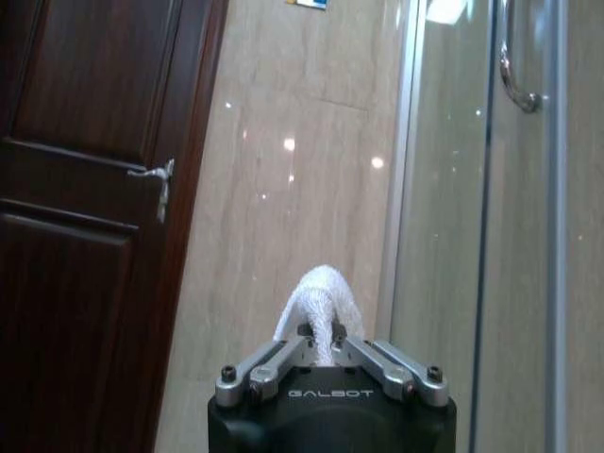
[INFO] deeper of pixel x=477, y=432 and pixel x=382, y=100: pixel x=382, y=100
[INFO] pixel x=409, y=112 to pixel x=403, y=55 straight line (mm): 145
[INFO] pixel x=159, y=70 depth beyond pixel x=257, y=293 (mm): 168
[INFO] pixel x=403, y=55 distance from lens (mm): 856
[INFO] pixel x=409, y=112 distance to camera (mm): 807
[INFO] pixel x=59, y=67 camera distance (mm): 936
